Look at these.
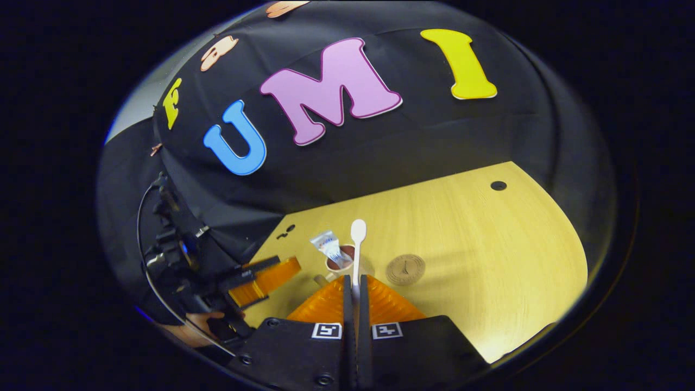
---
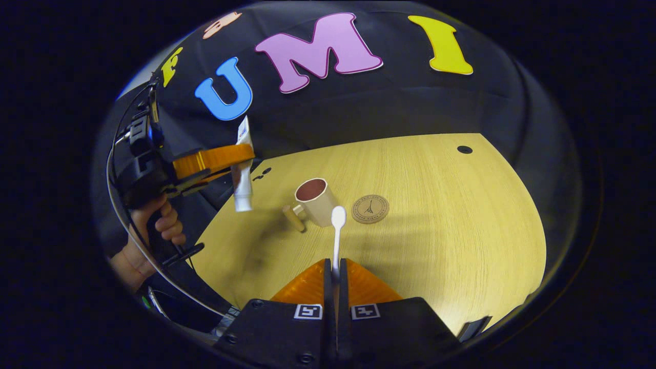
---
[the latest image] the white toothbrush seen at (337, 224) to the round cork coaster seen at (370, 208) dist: 233 millimetres
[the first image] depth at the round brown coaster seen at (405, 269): 343 millimetres
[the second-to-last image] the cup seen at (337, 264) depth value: 342 millimetres
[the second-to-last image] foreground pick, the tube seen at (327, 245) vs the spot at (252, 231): The tube seen at (327, 245)
